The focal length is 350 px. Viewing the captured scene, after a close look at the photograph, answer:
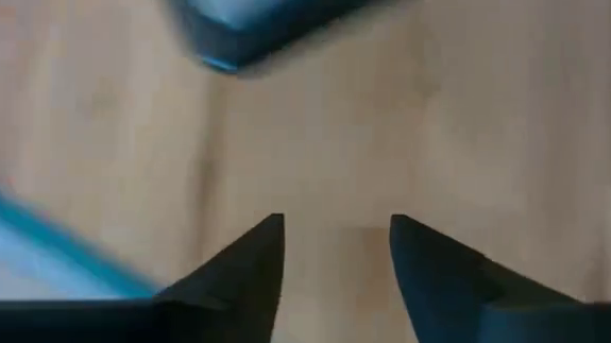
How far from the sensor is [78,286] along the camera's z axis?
0.139 metres

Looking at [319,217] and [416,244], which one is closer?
[416,244]

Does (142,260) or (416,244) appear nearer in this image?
(416,244)

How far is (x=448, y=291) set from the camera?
70 millimetres

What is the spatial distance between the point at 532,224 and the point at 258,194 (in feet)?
0.399

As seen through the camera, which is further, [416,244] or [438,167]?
[438,167]

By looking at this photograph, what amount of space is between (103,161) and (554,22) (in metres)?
0.215

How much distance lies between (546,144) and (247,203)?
0.451 ft

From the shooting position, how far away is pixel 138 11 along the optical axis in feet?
0.499

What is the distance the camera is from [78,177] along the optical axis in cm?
14.4

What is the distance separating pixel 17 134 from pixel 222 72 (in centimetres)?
9.0

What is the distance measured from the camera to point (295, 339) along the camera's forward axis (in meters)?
0.142

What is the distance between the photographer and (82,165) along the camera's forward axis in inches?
5.71

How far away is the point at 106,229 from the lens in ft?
0.469

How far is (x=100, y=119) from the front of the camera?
0.482ft

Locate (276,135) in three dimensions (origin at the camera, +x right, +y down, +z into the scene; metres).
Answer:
(-0.012, -0.016, 0.150)

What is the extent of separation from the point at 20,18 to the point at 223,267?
162 mm

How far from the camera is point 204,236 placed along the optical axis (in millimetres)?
145

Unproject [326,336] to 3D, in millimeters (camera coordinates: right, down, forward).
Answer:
(9, 68, 143)

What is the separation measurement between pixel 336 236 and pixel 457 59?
0.098 m

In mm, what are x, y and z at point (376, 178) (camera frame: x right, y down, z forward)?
(31, 3, 150)
